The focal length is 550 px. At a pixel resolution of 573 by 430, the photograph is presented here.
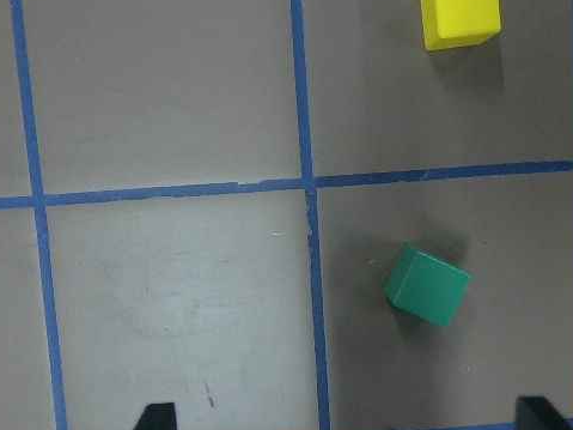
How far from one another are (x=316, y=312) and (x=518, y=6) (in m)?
0.321

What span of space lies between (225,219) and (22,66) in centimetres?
21.9

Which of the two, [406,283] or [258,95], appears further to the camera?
[258,95]

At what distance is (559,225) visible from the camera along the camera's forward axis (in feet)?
1.616

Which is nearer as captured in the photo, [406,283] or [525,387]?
[406,283]

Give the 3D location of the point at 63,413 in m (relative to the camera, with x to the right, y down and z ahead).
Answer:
(-0.203, 0.182, 0.513)

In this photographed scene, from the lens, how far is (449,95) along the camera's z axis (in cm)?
48.3

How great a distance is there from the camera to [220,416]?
0.512 metres

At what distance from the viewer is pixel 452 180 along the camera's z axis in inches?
19.27

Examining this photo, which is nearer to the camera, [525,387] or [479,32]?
[479,32]

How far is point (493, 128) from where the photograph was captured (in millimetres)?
485

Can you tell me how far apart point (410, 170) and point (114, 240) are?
270 millimetres

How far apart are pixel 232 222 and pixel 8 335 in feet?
0.746

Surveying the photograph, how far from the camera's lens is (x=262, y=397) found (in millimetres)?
510

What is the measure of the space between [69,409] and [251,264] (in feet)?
0.702

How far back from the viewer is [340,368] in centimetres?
50.6

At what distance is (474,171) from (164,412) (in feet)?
1.345

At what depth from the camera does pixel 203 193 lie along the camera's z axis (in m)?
0.492

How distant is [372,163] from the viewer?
1.604 feet

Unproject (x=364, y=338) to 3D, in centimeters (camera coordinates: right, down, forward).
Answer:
(7.1, 11.2, 50.4)

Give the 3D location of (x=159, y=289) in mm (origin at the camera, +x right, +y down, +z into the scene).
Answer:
(-114, 67, 501)
